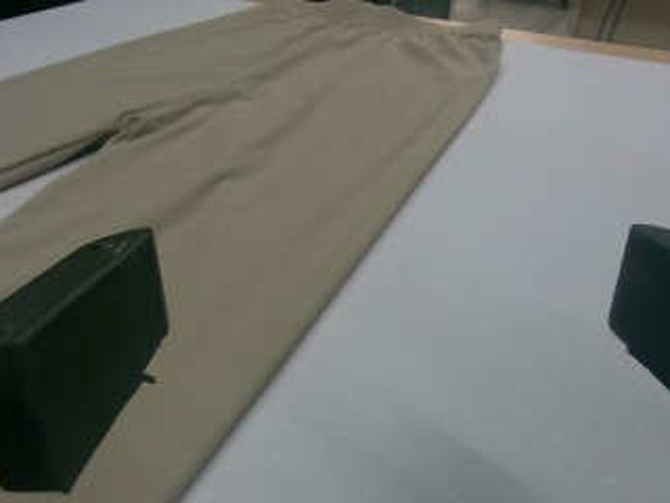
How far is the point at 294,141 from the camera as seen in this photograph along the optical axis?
0.897 feet

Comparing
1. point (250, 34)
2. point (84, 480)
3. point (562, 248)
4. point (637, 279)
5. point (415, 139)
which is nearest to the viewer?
point (637, 279)

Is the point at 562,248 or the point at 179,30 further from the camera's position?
the point at 179,30

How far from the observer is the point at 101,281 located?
0.235 ft

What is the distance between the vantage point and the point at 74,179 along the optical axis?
25.6 cm

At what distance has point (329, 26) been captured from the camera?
17.61 inches

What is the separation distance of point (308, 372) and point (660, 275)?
105mm

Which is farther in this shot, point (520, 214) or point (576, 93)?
point (576, 93)

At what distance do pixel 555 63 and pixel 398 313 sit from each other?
0.286 m

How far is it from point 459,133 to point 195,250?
0.548ft

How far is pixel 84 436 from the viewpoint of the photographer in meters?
0.066

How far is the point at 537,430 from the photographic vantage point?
12.7cm

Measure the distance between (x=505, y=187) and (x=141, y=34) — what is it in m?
0.425

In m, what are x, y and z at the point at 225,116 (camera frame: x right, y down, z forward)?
(-0.072, -0.089, 0.303)

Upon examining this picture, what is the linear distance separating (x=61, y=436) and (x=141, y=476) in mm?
79

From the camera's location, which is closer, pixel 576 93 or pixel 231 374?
pixel 231 374

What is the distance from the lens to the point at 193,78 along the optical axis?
362 millimetres

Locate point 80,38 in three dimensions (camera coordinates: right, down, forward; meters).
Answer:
(-0.260, -0.218, 0.474)

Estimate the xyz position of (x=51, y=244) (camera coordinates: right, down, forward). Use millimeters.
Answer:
(-130, -3, 213)

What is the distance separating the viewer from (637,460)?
0.387ft

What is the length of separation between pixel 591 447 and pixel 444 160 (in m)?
0.161

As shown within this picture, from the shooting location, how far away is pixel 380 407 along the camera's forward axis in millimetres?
138

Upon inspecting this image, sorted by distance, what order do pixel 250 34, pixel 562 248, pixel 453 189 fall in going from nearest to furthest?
pixel 562 248 → pixel 453 189 → pixel 250 34
